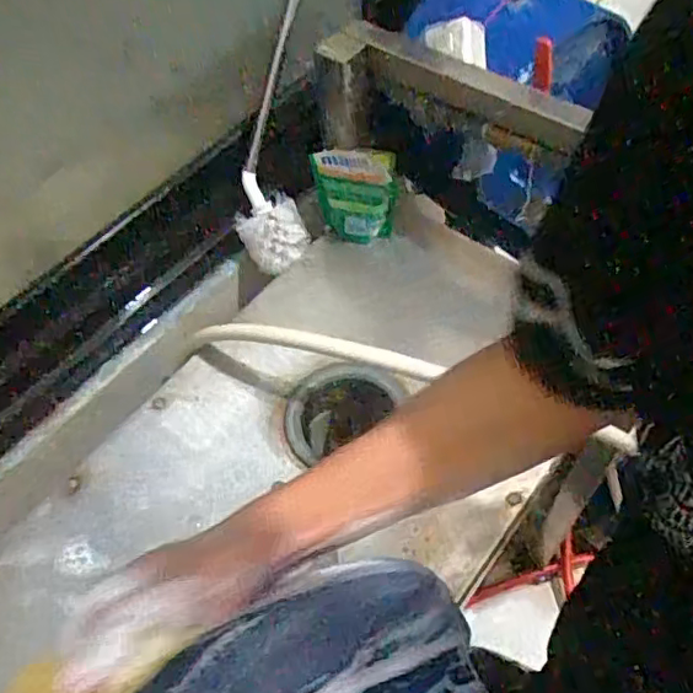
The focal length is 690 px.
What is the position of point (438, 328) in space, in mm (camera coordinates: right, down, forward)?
(110, -22, 834)

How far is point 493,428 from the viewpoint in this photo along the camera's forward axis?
40.7 cm

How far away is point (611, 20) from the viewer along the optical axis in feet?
2.63

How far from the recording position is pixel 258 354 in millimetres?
732

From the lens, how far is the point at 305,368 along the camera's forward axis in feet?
2.38

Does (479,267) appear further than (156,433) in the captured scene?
Yes

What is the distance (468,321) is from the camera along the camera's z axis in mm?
834

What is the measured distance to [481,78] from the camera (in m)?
0.69

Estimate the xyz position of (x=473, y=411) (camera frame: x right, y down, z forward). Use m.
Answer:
(0.075, 0.038, 0.408)

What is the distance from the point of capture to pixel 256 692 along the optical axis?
12.69 inches

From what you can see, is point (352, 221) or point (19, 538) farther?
point (352, 221)

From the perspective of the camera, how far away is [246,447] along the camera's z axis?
0.68 meters

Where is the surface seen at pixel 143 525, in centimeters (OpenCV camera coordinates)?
(-19.1, 16.8, 64.9)

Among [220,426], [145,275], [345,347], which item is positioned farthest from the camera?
[145,275]

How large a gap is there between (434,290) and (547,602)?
0.77 metres

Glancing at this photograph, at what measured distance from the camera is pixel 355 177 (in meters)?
0.76

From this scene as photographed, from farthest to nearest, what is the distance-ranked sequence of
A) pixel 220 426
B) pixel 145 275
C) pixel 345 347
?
pixel 145 275 > pixel 220 426 > pixel 345 347

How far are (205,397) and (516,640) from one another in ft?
2.82

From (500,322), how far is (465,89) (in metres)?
0.28

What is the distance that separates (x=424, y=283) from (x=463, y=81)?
0.23 metres

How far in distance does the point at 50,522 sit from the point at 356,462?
1.306 feet

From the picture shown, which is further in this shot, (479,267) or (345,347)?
(479,267)

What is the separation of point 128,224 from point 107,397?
0.19m
